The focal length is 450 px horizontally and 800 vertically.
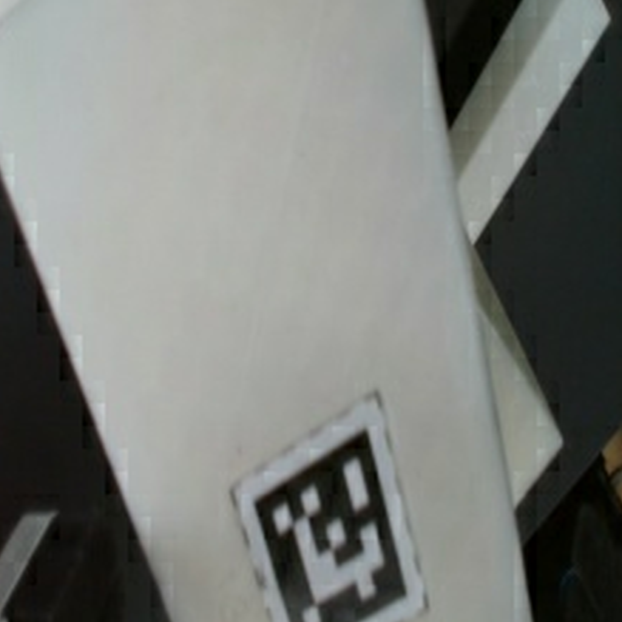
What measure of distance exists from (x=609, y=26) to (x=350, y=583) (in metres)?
0.229

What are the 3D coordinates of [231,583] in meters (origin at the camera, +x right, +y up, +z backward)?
(-0.013, -0.026, -0.076)

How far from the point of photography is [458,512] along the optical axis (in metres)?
0.074

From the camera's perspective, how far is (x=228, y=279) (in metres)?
0.065

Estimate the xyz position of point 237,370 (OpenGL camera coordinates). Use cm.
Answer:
(-1.1, -0.5, -6.8)

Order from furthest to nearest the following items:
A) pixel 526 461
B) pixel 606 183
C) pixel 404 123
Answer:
pixel 606 183 > pixel 526 461 > pixel 404 123

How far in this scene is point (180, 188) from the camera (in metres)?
0.063

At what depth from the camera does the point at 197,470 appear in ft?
0.236

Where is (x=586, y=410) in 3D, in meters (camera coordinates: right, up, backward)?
(0.174, -0.035, -0.284)

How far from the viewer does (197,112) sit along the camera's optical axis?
61 millimetres

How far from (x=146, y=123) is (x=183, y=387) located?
23 mm

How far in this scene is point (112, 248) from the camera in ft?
0.212

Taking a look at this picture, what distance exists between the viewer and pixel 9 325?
0.817 ft

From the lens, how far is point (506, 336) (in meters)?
0.122

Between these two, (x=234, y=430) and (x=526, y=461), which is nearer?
(x=234, y=430)

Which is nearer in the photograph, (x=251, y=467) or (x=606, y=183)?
(x=251, y=467)

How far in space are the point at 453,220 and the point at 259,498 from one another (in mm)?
39

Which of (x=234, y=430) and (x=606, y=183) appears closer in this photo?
(x=234, y=430)

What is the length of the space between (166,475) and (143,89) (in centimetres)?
3.4

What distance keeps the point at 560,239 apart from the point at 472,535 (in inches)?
8.47

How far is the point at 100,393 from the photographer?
0.227 feet

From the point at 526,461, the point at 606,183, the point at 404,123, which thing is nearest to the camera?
the point at 404,123

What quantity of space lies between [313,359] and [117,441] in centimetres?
3.2
